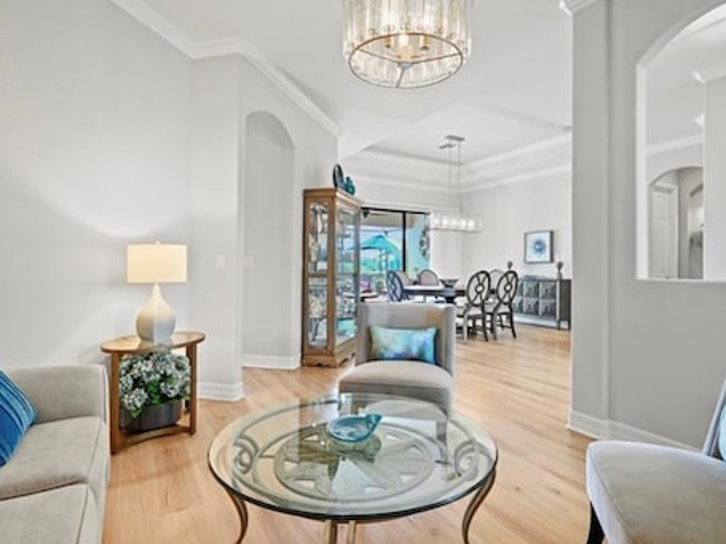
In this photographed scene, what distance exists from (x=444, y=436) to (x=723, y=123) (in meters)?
4.05

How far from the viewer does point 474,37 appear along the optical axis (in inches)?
136

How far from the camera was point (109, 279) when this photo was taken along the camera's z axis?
9.70ft

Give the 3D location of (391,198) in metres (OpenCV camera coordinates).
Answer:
(0.55, -1.39, 8.43)

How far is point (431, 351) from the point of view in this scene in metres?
3.02

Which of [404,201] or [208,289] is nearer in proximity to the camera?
[208,289]

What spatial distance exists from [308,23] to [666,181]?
626 cm

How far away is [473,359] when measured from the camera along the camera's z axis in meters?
5.09

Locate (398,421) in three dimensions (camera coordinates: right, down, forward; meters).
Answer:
(0.16, 0.69, 2.03)

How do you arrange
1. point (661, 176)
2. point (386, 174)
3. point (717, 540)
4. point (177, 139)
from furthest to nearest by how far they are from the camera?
1. point (386, 174)
2. point (661, 176)
3. point (177, 139)
4. point (717, 540)

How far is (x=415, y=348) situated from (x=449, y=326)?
0.29 meters

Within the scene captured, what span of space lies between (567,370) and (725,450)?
3.19 meters

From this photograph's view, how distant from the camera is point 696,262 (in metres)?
6.89

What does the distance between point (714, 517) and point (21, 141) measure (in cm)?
328

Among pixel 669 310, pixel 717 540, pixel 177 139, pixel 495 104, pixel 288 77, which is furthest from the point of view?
pixel 495 104

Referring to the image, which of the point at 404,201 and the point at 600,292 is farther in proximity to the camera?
the point at 404,201

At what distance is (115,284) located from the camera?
3.01 m

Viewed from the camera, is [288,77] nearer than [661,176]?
Yes

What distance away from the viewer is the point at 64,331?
264cm

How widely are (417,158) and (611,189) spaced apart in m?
5.60

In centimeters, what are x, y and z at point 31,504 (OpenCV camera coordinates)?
(-94, 66, 126)

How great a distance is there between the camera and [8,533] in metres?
1.12

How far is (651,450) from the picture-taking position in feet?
5.01
